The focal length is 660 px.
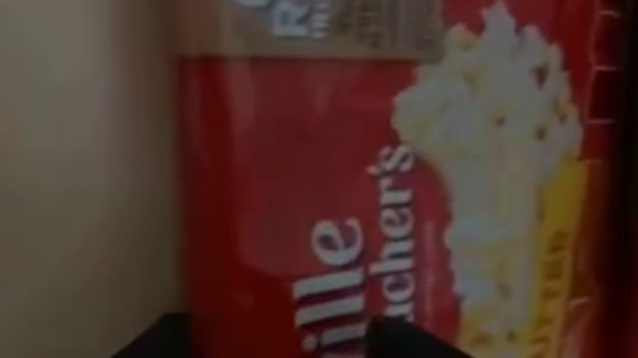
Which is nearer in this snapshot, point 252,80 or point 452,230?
point 252,80

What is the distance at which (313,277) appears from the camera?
0.096 m

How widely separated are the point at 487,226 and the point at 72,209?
6.9cm

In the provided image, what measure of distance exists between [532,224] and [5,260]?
90 mm

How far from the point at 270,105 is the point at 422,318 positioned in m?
0.045

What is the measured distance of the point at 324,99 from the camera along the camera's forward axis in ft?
0.311

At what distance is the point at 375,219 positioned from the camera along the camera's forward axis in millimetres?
102

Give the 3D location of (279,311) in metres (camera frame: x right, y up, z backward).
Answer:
(-0.006, -0.019, -0.093)

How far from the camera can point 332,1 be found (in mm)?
95

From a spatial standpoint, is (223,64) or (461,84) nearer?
(223,64)

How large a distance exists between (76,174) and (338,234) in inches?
1.51

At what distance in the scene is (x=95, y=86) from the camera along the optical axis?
8.8cm

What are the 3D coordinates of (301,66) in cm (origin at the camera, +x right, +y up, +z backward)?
(-0.3, 1.5, -9.2)

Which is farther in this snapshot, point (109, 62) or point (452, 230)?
point (452, 230)

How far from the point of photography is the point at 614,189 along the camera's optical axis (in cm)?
13.9

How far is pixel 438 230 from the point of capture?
4.34 inches

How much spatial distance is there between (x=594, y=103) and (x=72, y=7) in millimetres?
96

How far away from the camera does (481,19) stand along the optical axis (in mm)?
112

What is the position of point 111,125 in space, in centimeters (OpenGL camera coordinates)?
(-2.9, 0.7, -9.0)

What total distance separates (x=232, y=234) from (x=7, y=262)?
31mm

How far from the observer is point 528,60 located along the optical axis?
0.120 m
